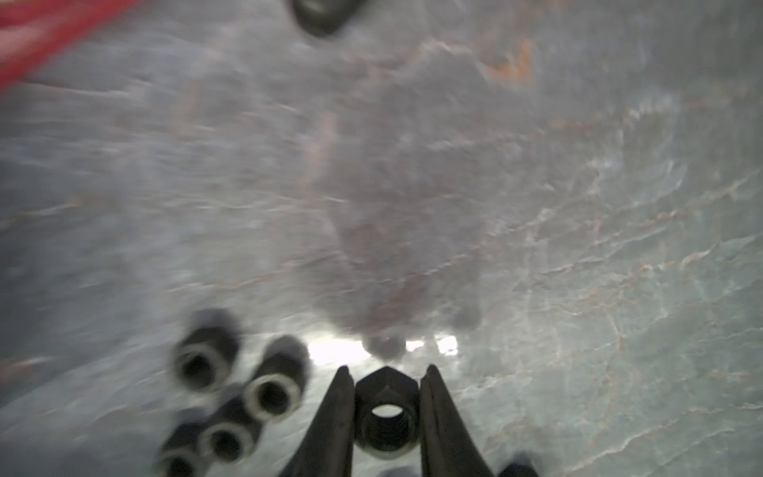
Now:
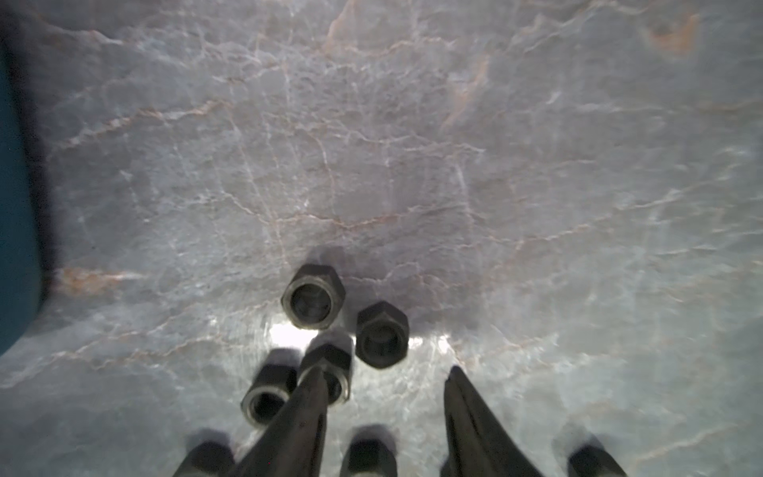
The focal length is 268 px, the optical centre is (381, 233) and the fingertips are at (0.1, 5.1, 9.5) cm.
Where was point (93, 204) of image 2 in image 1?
out of view
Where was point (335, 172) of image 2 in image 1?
[208, 240]
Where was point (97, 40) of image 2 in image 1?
out of view
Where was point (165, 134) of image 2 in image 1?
[43, 230]
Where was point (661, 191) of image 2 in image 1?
[532, 213]
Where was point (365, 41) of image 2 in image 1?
[210, 118]
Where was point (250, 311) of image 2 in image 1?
[157, 376]
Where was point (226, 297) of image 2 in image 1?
[132, 367]
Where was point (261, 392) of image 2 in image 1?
[169, 455]
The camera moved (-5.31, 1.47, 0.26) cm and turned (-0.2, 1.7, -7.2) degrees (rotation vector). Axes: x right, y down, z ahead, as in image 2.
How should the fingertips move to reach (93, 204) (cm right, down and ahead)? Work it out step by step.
Match in image 1: out of view, so can't triangulate
Depth ≈ 9.8 cm
Right of the camera = (x - centre x) * depth / focal length = (93 - 381) * 9.8 / 268 = -10.5 cm
Down from the camera = (y - centre y) * depth / focal length = (204 - 233) * 9.8 / 268 = -1.1 cm
From the fingertips = (right, down, depth) - fingertips = (-10.5, -1.1, 9.8) - (0.1, 5.1, 9.5) = (-10.6, -6.2, 0.3) cm
Between the fingers? no
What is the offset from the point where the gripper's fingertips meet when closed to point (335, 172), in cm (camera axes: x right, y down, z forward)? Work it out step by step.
Match in image 1: (208, 240)
Lens distortion: small
Without the rotation = (208, 240) rotated by (0.2, -1.7, 7.2) degrees = (197, 217)
Parallax in x = 197 - 335 = -138 px
Pixels from centre = 197 - 381 = -184 px
Depth = (focal length * move right - pixels from centre * move ahead) / parallax = (268 * (-5.31) - (-184) * 0.26) / (-138) = (-1423.08 - (-47.84)) / (-138) = -1375.24 / (-138) = 10.0 cm
Right of the camera ≈ -1.7 cm
Down from the camera ≈ -2.1 cm
From the fingertips = (right, down, depth) - fingertips = (-1.7, -2.1, 10.0) - (0.1, 5.1, 9.5) = (-1.8, -7.2, 0.5) cm
Between the fingers? no
